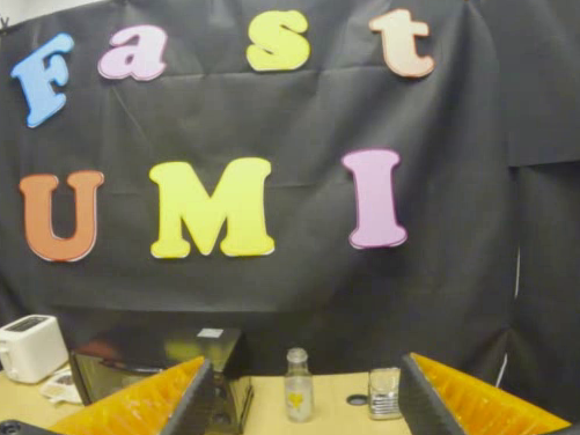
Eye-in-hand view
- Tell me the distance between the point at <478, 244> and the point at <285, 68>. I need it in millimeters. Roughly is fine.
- 841 mm
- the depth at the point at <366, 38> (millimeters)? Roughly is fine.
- 1058 mm
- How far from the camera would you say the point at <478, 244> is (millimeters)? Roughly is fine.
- 998 mm
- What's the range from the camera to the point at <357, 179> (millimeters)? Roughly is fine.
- 1005 mm
